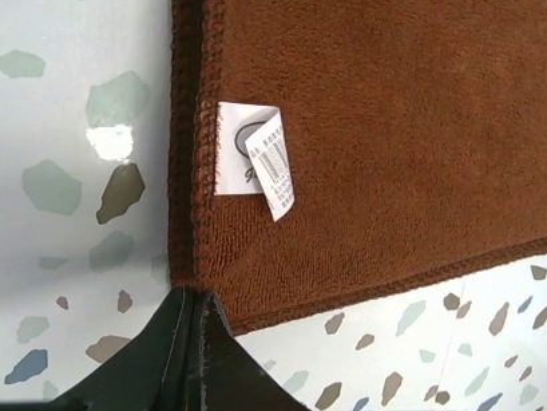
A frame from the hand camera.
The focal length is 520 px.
### Please estimate how far the surface at (492, 312) lies from the surface at (375, 407).
7.9cm

### Find the depth of the surface at (298, 237).
18.3cm

### I need to know if the surface at (292, 83) is closer than 7.6cm to the camera. (Y/N)
N

